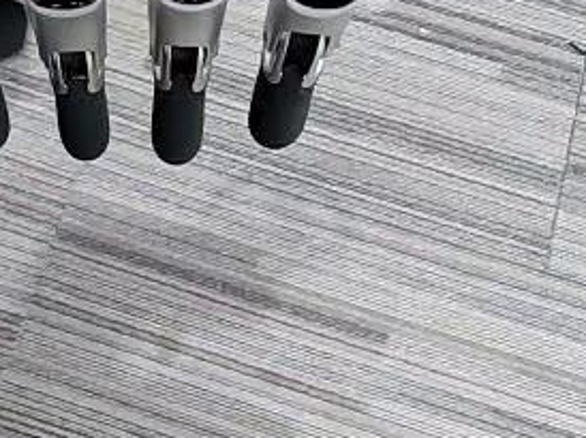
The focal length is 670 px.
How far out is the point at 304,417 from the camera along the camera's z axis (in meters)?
0.582

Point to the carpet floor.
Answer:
[510,407]

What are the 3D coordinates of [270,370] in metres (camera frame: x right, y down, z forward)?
(-0.018, 0.132, 0.589)

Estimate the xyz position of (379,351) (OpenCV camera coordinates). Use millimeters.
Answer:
(75, 118, 619)

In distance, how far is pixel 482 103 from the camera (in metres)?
0.728

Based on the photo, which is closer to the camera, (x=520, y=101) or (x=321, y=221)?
(x=321, y=221)

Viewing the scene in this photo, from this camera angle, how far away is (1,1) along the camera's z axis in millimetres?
71

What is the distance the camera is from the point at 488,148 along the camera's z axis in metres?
0.713

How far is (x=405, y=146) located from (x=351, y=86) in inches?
3.06

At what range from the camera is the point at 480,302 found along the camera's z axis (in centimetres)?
65.8

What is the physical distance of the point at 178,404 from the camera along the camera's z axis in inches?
22.01

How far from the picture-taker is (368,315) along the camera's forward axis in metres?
0.628

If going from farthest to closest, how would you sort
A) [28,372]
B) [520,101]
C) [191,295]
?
[520,101] > [191,295] > [28,372]

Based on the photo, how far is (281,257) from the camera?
0.627 metres

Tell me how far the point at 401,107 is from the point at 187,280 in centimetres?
26.9

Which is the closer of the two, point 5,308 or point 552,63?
point 5,308

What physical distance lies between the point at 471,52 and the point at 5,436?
0.574m

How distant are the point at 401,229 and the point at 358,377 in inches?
5.68
